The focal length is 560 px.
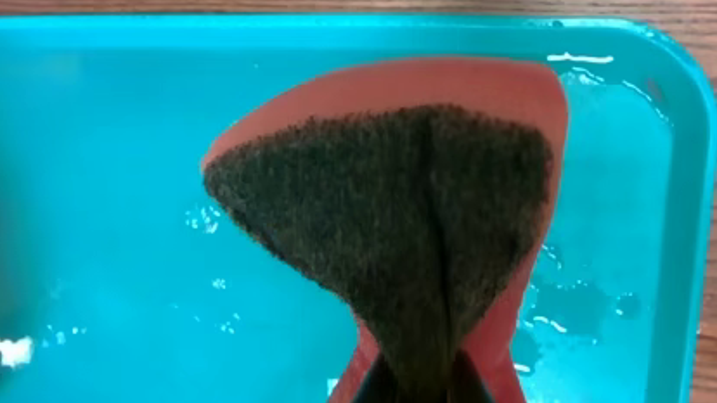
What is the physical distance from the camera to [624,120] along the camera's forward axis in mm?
226

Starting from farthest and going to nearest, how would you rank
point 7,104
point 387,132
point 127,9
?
point 7,104 > point 127,9 > point 387,132

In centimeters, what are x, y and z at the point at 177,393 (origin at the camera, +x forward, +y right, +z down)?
(32.2, -9.7, 10.4)

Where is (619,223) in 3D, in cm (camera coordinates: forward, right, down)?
(23.8, 11.5, 1.0)

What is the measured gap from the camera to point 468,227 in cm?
7.9

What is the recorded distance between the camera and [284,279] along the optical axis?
28.7 cm

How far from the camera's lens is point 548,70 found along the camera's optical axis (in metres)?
0.229

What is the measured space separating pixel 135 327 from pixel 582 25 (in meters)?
0.269

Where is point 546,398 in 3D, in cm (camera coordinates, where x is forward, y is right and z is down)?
(26.8, 9.1, 9.5)

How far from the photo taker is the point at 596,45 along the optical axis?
0.215 m

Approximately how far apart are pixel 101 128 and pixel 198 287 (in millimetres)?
93

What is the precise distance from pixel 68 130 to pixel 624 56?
0.266 meters

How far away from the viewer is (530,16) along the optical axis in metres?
0.227

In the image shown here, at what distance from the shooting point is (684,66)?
203 mm

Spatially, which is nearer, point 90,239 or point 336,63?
point 336,63

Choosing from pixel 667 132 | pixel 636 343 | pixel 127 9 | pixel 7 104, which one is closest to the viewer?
pixel 667 132

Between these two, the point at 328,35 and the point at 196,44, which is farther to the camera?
the point at 196,44

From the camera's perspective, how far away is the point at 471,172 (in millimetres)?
78

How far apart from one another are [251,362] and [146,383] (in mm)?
65

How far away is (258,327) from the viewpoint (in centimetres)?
29.8

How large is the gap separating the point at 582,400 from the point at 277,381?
15.4 centimetres

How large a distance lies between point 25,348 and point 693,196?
0.356m
